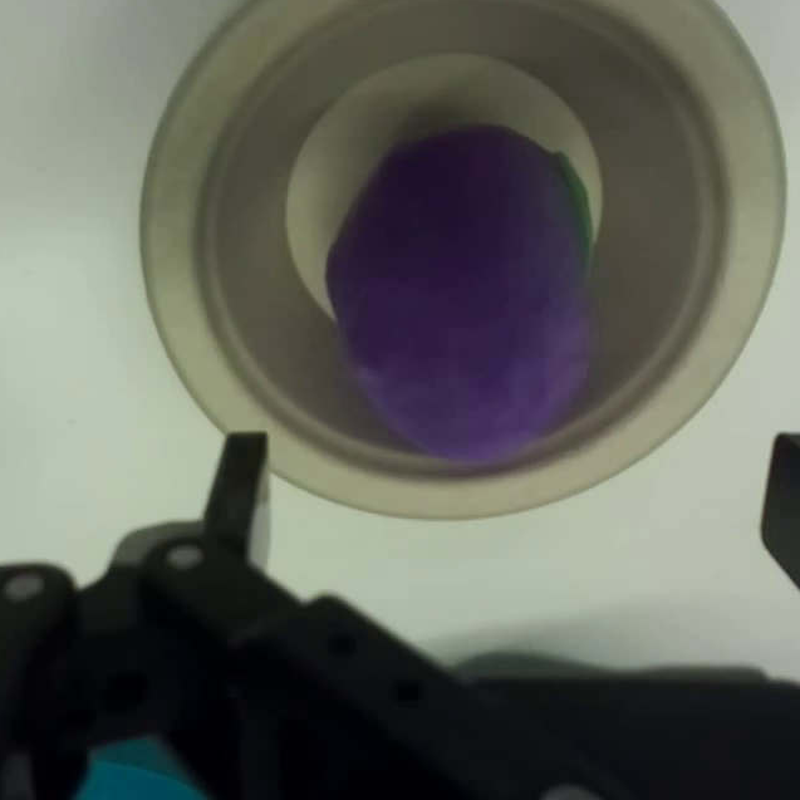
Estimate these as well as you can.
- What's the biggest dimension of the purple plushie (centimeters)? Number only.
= 8.3
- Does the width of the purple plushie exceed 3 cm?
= Yes
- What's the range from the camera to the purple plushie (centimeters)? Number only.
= 20.5
